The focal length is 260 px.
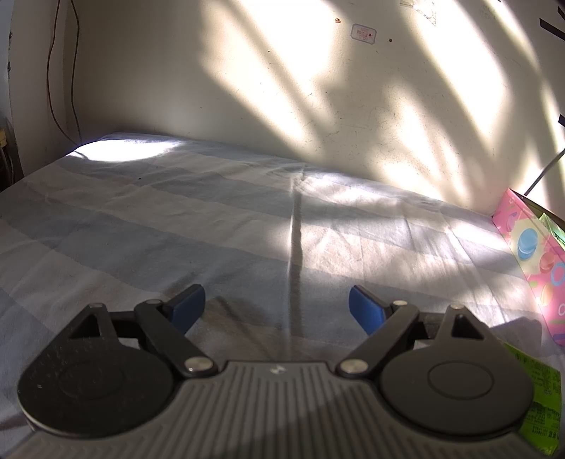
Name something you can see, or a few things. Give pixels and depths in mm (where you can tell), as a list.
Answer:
- tin (533, 254)
- sunlit wall (283, 88): 348 mm
- bed (212, 226): 226 mm

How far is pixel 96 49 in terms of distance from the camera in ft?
1.064

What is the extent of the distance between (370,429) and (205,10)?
459 mm

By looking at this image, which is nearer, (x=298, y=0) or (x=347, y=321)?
(x=347, y=321)

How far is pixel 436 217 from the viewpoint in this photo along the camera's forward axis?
31.8 cm

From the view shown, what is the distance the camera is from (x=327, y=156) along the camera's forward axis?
1.297ft

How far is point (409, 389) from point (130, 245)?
20.7 cm

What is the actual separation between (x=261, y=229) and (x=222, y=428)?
0.196 meters

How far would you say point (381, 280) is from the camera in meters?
0.199

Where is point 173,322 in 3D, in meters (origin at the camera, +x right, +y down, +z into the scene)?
(-0.041, 0.038, 0.095)

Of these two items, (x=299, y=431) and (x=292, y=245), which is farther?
(x=292, y=245)

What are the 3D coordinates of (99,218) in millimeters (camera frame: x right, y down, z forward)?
(-166, -8, 208)

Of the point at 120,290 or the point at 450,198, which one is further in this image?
the point at 450,198

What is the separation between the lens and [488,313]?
174 mm

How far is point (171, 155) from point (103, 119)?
0.231m

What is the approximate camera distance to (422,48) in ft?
0.878

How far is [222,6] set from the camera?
0.920ft

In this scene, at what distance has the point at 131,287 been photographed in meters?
0.157
